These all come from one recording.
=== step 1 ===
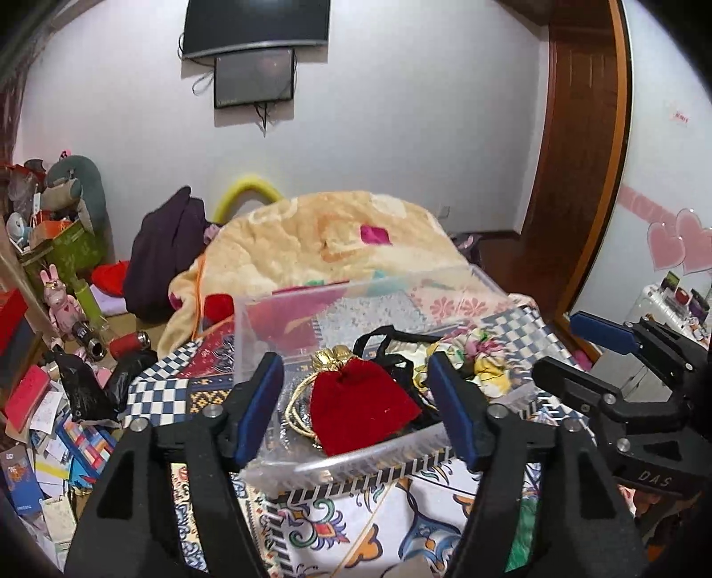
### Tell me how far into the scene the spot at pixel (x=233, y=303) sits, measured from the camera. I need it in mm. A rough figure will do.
It's about 542 millimetres away.

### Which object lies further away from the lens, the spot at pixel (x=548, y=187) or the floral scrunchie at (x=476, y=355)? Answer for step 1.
The spot at pixel (x=548, y=187), it's more distant.

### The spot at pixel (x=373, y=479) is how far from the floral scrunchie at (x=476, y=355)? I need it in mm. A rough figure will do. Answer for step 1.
Roughly 135 millimetres.

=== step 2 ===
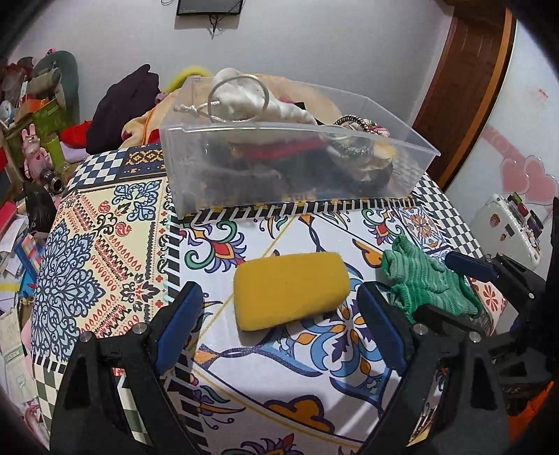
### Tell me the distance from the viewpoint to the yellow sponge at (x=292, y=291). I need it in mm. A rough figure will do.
The camera is 103 millimetres from the yellow sponge at (x=292, y=291).

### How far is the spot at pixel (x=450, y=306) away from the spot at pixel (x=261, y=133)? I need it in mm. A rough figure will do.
About 180 millimetres, straight-line.

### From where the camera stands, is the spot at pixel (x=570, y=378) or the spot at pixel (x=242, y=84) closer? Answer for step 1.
I'd say the spot at pixel (x=570, y=378).

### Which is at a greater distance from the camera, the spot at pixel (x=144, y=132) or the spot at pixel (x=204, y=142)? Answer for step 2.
Farther: the spot at pixel (x=144, y=132)

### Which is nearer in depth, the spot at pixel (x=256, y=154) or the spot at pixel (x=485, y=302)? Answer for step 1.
The spot at pixel (x=485, y=302) is nearer.

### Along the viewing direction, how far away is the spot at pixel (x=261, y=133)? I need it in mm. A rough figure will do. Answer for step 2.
Around 122 millimetres.

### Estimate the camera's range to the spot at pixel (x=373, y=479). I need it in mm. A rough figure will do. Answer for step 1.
Roughly 178 millimetres from the viewpoint.

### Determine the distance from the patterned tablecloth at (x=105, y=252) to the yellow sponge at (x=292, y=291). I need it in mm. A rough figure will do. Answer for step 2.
They're about 142 millimetres apart.

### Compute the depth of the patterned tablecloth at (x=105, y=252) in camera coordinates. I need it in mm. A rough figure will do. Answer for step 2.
123 millimetres or so.

